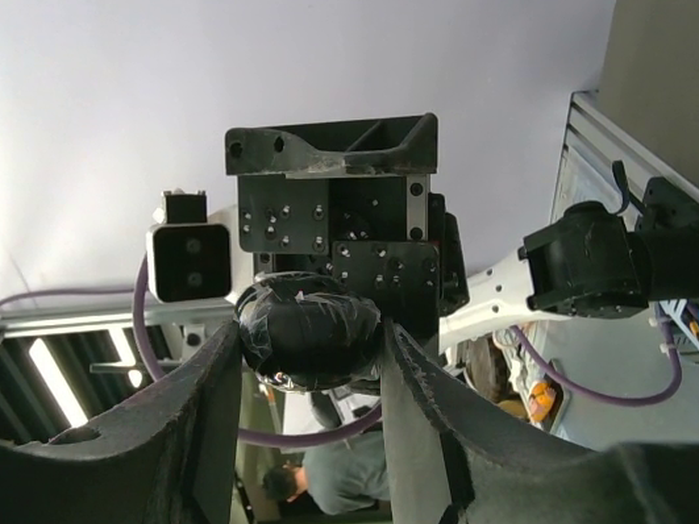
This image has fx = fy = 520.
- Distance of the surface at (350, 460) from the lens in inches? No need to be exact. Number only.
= 110
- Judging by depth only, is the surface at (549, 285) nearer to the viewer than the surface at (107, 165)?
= yes
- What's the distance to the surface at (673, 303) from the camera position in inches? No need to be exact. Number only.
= 20
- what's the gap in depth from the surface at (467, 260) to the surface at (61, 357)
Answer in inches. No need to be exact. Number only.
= 64
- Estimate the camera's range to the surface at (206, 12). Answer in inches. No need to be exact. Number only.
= 23
